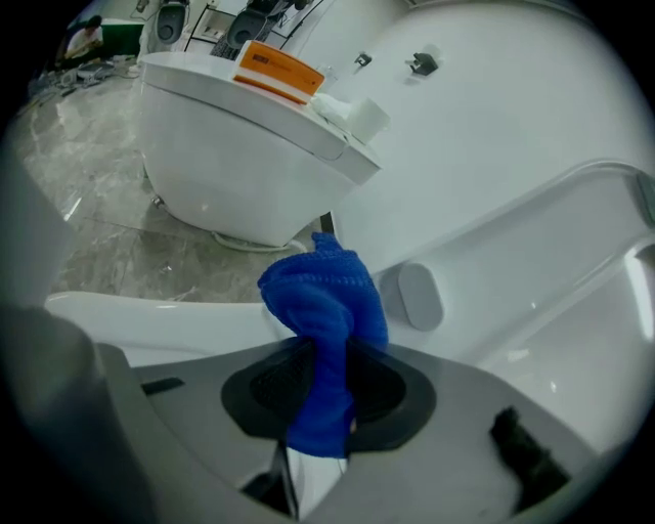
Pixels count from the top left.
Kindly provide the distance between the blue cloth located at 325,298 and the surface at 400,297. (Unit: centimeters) Around 5.0 centimeters.
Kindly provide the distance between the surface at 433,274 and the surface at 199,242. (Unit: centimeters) Around 63.2 centimeters.
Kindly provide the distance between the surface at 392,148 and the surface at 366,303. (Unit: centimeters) Around 78.8 centimeters.
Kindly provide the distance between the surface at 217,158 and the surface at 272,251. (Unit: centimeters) Around 40.1 centimeters.
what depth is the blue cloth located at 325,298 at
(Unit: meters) It's roughly 0.100 meters from the lens.
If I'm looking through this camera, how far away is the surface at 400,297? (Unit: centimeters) I'd say 9.7 centimeters.
